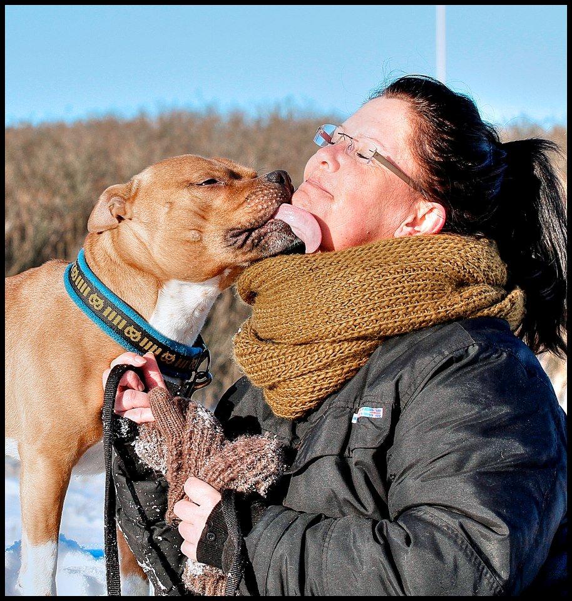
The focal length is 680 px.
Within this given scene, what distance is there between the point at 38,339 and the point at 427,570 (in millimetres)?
2011

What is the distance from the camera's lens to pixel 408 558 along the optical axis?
5.06 feet

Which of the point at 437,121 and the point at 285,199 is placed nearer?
the point at 437,121

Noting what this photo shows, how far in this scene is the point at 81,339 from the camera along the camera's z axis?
283 centimetres

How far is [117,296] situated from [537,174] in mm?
1743

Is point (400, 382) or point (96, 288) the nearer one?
point (400, 382)

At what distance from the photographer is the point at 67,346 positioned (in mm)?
2828

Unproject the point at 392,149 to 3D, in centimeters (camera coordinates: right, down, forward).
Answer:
(36, -51, 229)

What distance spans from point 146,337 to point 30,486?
74 cm

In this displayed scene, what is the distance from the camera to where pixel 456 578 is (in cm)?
152

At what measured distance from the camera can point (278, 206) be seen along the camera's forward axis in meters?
2.85

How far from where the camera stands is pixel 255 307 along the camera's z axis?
2.31 meters

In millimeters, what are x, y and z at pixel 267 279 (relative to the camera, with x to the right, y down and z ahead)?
(-62, -71, 2277)

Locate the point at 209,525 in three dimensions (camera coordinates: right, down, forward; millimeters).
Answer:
(-211, 618, 1855)

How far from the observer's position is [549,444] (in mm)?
1729

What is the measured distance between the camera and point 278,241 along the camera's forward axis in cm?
283

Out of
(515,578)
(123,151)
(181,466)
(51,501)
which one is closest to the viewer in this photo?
(515,578)

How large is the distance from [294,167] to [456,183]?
8.72 m

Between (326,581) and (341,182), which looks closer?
(326,581)

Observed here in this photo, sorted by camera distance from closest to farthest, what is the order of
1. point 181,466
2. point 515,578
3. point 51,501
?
point 515,578 < point 181,466 < point 51,501

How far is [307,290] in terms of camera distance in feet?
6.75

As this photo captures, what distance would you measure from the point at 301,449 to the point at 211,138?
34.4 ft

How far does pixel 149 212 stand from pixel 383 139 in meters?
1.19
